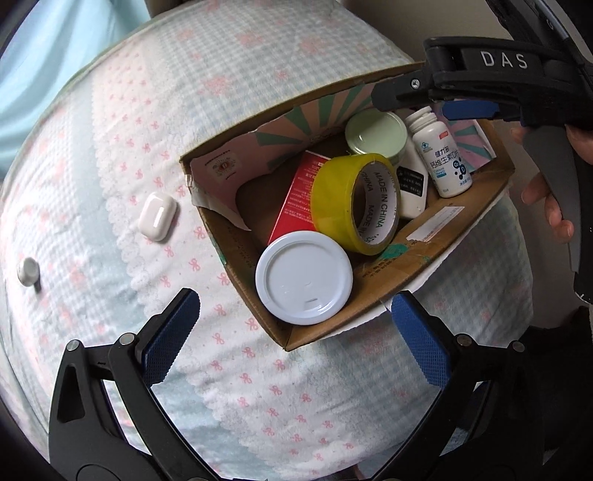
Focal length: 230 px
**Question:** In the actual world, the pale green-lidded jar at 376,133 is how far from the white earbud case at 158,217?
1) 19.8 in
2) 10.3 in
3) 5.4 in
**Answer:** 2

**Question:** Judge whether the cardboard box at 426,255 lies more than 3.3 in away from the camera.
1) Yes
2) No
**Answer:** 1

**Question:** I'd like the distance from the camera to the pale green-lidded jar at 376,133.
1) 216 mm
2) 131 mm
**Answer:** 1

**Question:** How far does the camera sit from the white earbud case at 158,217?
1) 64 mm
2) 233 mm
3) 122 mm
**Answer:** 2

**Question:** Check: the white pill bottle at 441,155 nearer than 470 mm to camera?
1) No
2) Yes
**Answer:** 2

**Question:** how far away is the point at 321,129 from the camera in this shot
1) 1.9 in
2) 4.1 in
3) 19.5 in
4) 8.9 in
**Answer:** 4

